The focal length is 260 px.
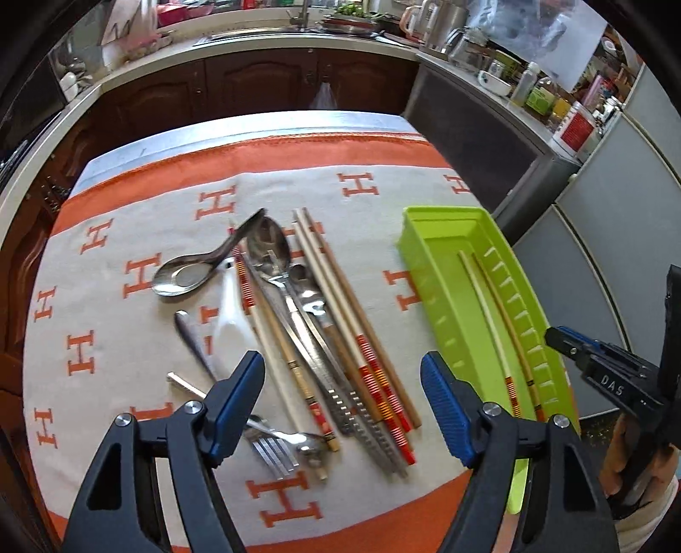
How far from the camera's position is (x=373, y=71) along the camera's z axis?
0.683 m

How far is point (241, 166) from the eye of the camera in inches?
11.63

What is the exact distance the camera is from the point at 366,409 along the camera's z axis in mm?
185

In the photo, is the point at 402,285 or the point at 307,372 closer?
the point at 307,372

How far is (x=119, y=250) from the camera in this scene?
0.702ft

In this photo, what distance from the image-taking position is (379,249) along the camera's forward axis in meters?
0.265

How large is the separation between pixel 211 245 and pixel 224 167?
0.129 m

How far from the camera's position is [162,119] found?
55.8cm

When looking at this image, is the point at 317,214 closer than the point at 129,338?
No

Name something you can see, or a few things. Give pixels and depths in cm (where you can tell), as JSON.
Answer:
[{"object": "green tray", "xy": [430, 238]}, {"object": "fork", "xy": [273, 455], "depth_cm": 16.0}]

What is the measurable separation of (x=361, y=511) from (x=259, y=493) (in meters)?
0.079

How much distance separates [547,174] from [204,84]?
3.237ft

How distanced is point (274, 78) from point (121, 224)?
0.707 m

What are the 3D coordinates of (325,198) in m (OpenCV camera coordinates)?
(-0.016, -0.103, 0.288)

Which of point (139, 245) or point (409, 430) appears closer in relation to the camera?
point (409, 430)

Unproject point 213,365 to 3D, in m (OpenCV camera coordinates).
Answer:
(-0.100, 0.060, 0.185)

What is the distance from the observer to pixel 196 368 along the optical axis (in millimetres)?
181

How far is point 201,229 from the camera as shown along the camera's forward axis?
243 millimetres
